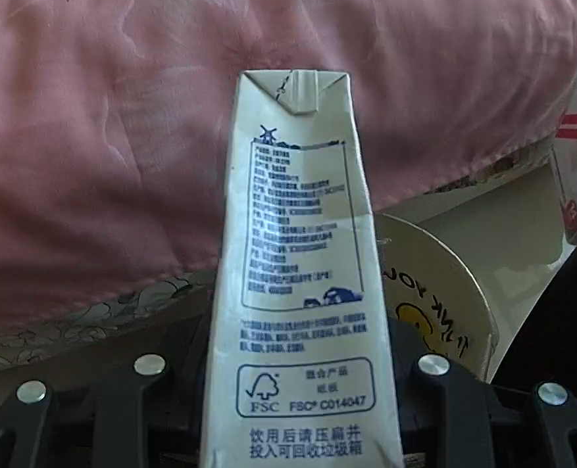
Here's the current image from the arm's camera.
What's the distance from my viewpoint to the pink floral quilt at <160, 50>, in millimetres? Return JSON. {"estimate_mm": 169}
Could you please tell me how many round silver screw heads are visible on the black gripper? Four
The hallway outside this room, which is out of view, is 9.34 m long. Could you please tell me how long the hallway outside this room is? 9.34 m
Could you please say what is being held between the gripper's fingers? A white carton with blue printing is held between the gripper's fingers.
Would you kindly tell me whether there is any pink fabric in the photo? Yes, there is.
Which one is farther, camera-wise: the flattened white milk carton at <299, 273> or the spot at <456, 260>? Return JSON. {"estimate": "spot at <456, 260>"}
